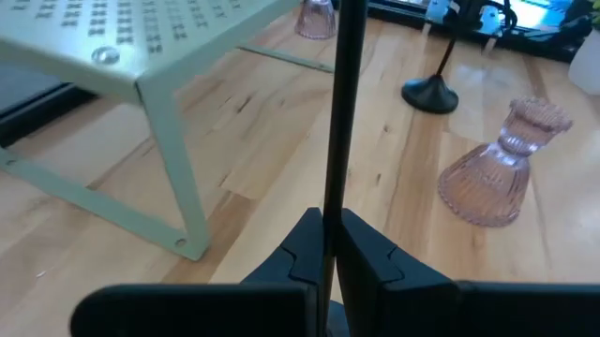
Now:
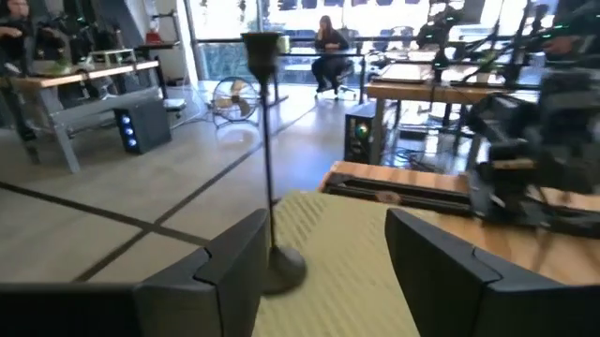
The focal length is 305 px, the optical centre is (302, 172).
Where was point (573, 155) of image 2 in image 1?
moved
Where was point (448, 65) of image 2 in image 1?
out of view
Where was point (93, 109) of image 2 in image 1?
out of view
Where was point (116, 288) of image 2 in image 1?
on the gripper
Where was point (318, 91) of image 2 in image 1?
out of view
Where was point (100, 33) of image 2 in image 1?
out of view
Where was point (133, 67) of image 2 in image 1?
out of view
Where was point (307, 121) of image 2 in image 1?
out of view
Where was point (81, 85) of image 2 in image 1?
out of view
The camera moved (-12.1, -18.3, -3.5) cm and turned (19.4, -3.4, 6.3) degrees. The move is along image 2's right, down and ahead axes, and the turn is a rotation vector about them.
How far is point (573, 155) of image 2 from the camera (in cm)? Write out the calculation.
In image 1: it moved, so can't triangulate
Depth by eye ≈ 39.6 cm
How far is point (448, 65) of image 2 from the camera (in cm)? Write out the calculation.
In image 1: out of view, so can't triangulate
Depth by eye ≈ 181.1 cm
